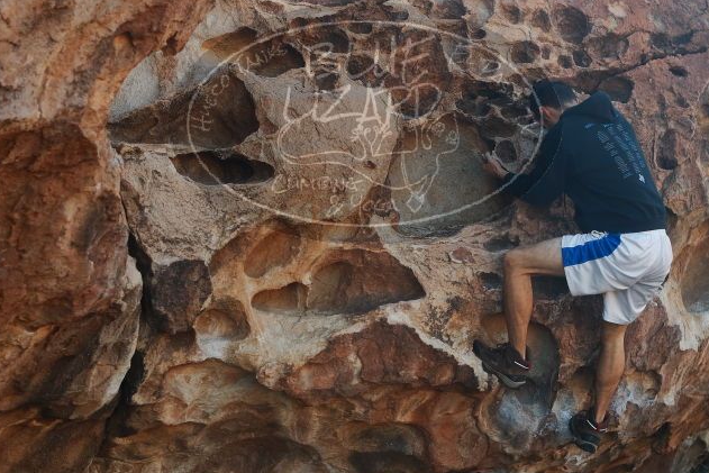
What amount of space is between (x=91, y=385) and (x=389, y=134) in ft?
7.07

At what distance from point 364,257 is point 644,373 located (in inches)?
85.3

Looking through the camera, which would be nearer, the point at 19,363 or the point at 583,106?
the point at 19,363

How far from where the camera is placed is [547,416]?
512 cm

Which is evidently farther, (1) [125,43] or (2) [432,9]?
(2) [432,9]

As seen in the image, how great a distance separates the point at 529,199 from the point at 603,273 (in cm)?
65

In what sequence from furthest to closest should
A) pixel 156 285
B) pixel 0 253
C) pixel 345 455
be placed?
pixel 345 455 > pixel 156 285 > pixel 0 253

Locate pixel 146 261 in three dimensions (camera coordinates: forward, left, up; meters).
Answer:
(4.07, 1.00, -0.12)

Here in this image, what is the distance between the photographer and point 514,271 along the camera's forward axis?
4.86m

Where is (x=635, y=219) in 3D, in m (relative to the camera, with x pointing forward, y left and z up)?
(4.86, -1.63, 0.10)

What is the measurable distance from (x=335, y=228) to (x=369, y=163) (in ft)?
1.39

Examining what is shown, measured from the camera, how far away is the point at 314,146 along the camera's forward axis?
14.8ft

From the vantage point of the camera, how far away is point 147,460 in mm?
4652

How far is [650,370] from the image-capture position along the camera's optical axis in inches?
216

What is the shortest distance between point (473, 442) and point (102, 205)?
2.74 meters

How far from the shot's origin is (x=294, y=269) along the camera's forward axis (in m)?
4.54

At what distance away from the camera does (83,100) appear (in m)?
3.12

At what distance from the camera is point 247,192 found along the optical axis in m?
4.35

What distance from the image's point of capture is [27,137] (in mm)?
3053

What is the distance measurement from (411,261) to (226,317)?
3.61 ft

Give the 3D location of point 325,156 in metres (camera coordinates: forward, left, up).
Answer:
(4.53, 0.16, 0.43)

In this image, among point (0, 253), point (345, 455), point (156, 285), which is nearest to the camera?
point (0, 253)

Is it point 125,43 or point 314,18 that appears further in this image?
point 314,18
